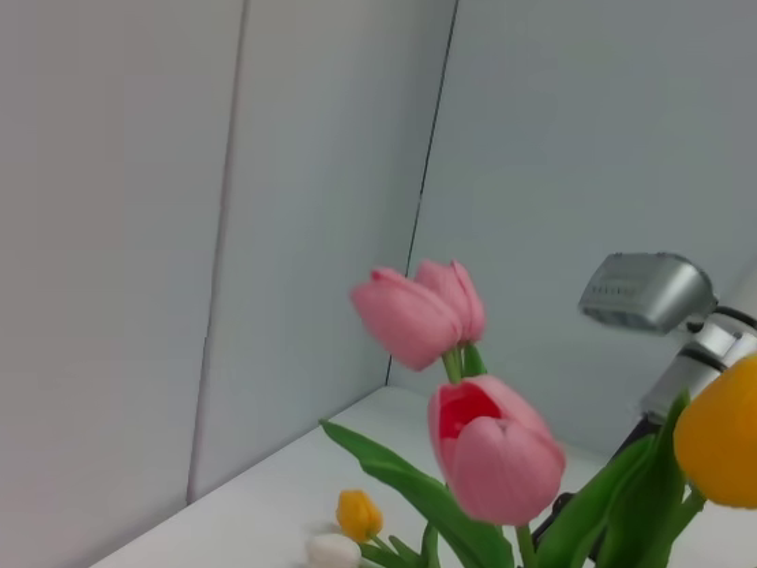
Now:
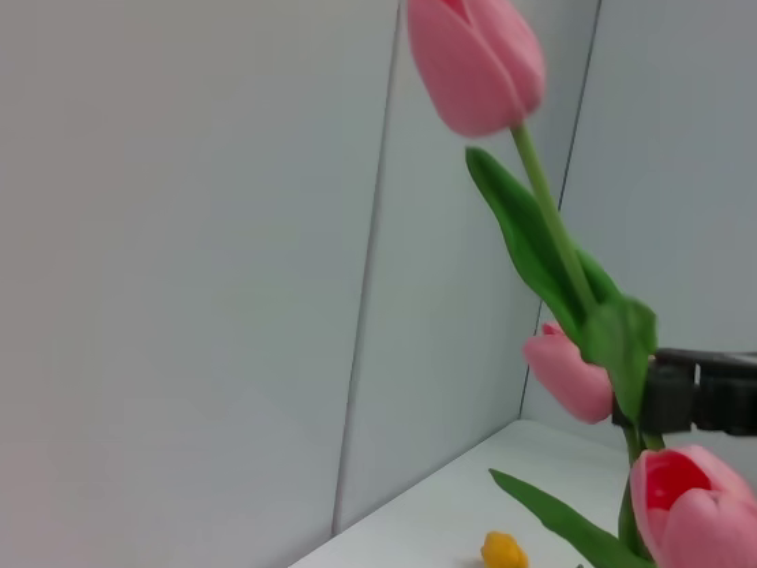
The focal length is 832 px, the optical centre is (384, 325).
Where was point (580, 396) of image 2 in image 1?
[405, 343]
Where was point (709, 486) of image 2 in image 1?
[499, 415]
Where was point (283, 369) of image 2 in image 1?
[126, 330]
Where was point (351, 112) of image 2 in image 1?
[198, 62]
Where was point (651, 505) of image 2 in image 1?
[443, 436]
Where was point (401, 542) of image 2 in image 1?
[257, 508]
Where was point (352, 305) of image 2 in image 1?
[204, 265]
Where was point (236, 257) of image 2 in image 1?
[69, 209]
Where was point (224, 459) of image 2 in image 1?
[60, 424]
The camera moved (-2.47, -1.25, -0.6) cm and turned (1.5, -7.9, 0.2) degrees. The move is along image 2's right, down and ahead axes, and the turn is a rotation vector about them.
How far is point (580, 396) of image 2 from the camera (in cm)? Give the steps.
Match in image 1: (405, 343)
Lens distortion: small
Without the rotation = (405, 343) rotated by (-1.5, 7.9, -0.2) degrees = (521, 365)
Shift in x = 521 - 580 = -59 px
Pixels from centre = 521 - 384 = 137 px
Depth = (focal length * move right - pixels from centre * move ahead) / shift = (832 * (-2.47) - 137 * (-0.6)) / (-59) = (-2055.04 - (-82.2)) / (-59) = -1972.84 / (-59) = 33.4 cm
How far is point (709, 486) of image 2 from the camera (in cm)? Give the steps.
Match in image 1: (499, 415)
Lens distortion: small
Without the rotation = (499, 415) rotated by (-1.5, 7.9, -0.2) degrees = (620, 439)
Shift in x = 620 - 709 = -89 px
Pixels from centre = 620 - 384 = 236 px
Depth = (focal length * move right - pixels from centre * move ahead) / shift = (832 * (-2.47) - 236 * (-0.6)) / (-89) = (-2055.04 - (-141.6)) / (-89) = -1913.44 / (-89) = 21.5 cm
